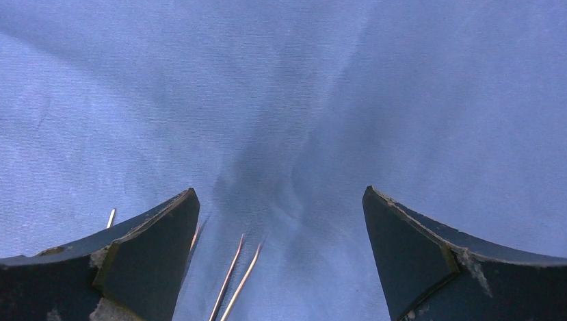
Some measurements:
What is the depth value of the spot at [420, 267]? The depth is 88 millimeters.
For this image, determine the depth of the spot at [445, 197]. 193 millimeters from the camera.
What's the camera's distance to the spot at [332, 233]? 187 millimeters from the camera.
Judge whether the spot at [498, 193] lies more than 370 millimeters away from the camera. (Y/N) N
Checking: how far is the spot at [388, 278] from my camera right now? It's about 115 millimeters away.
Estimate the distance from the camera to the spot at [360, 256]. Roughly 191 millimeters from the viewpoint.
I need to know: is the spot at [426, 63] over 90 millimeters from the camera? (Y/N) Y
What's the as-the-crow-flies distance from the spot at [420, 267] to the spot at [445, 197]? Around 124 millimeters, point to point.
